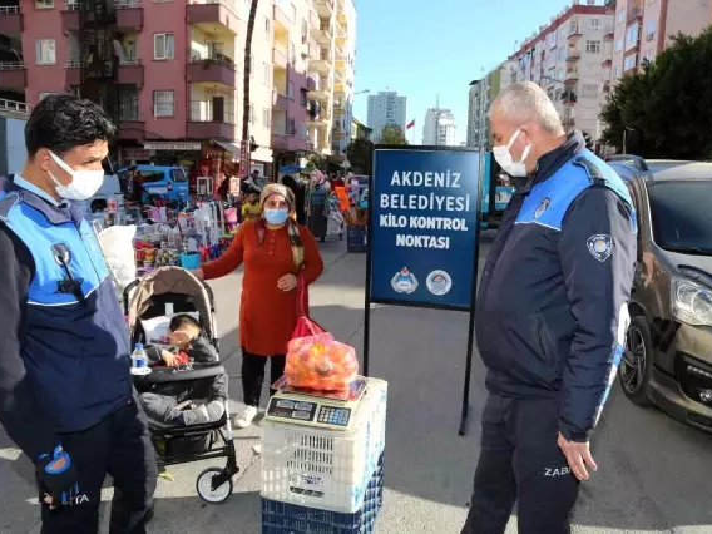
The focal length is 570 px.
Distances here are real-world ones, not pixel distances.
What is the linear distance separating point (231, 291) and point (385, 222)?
17.8ft

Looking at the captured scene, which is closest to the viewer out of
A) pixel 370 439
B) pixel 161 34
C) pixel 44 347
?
pixel 44 347

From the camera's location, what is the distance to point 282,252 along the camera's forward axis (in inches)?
168

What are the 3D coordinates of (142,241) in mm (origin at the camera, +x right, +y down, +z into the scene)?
(-4095, -493, 10944)

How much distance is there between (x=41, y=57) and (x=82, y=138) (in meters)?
38.5

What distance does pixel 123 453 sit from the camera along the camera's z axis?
2.48 m

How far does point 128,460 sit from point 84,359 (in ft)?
2.01

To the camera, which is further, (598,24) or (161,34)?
(598,24)

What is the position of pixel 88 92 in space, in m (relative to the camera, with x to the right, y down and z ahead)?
(-15.46, -10.10, 33.00)

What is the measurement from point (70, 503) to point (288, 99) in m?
47.2

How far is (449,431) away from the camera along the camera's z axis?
4.52 meters

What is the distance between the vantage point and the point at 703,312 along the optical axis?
4.03 meters

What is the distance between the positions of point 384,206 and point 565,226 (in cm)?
244

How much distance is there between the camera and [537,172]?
2.36 metres

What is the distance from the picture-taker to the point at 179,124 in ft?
110

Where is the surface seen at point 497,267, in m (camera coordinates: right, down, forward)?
(0.59, 0.00, 2.40)

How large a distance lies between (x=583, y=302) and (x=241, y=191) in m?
16.2

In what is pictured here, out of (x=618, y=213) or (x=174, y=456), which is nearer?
(x=618, y=213)

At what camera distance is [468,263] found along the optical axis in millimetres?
4416

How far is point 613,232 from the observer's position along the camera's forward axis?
2041 millimetres

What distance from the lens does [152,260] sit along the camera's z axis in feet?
34.1

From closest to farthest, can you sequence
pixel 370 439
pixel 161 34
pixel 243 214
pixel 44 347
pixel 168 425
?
pixel 44 347 < pixel 370 439 < pixel 168 425 < pixel 243 214 < pixel 161 34
